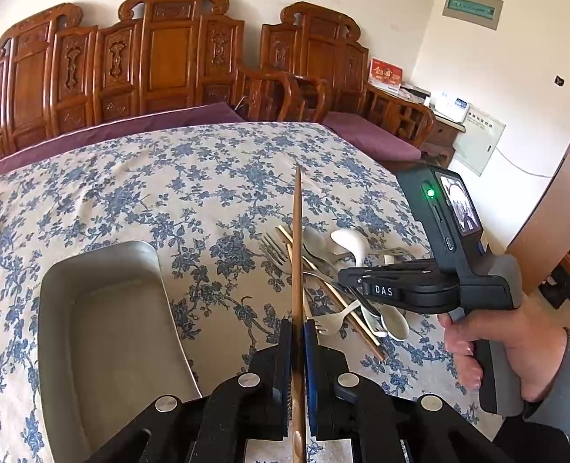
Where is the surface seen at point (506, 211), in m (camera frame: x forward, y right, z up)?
(1.285, 1.415, 0.179)

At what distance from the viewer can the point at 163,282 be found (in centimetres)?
25.0

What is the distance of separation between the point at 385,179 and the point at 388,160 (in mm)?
594

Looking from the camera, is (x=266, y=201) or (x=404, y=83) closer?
(x=266, y=201)

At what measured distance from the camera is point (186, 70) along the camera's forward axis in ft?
3.344

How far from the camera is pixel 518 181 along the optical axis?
3.821 feet

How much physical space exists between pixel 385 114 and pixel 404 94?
393 mm

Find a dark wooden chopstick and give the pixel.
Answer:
[297,244]

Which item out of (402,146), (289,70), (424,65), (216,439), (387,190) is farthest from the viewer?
(424,65)

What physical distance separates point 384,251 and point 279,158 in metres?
0.287

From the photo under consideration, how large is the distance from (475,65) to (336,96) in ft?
3.449

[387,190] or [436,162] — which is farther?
[436,162]

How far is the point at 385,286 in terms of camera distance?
183 mm

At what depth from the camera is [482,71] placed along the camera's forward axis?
117.3cm

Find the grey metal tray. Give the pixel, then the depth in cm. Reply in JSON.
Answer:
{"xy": [103, 340], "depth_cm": 19.0}

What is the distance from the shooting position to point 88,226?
0.296 meters

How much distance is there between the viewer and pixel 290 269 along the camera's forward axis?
0.992 feet

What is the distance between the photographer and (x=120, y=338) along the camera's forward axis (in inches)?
7.76

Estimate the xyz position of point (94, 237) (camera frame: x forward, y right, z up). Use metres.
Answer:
(0.285, -0.248, 0.000)
